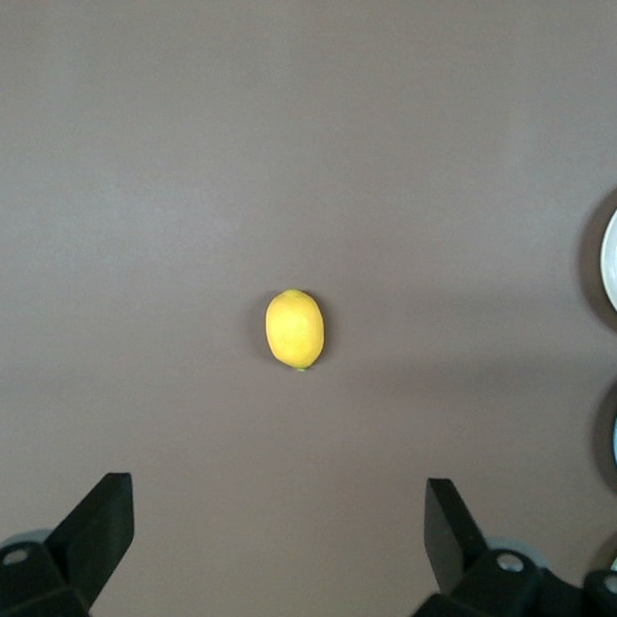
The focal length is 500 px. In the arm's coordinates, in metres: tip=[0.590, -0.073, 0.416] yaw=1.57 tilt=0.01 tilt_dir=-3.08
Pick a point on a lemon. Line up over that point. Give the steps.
Lemon: at (296, 329)
Spot straight below the gripper: (302, 346)
Gap right in the image ≈ -0.006 m
Gap up in the image ≈ 0.018 m
Image right, in the arm's axes = (cos(yaw), sin(yaw)) = (cos(1.57), sin(1.57)) = (0.001, 1.000)
Image up, in the arm's axes = (-sin(yaw), cos(yaw)) = (-1.000, 0.001)
Move = gap right × image right + gap up × image up = -0.006 × (0.001, 1.000) + 0.018 × (-1.000, 0.001) = (-0.018, -0.006) m
New position = tip + move = (0.590, -0.073) + (-0.018, -0.006) = (0.572, -0.079) m
Distance to move = √((-0.018)² + (-0.006)²) = 0.019 m
Lined up to begin with (within 0.02 m)? 0.019 < 0.02, so yes
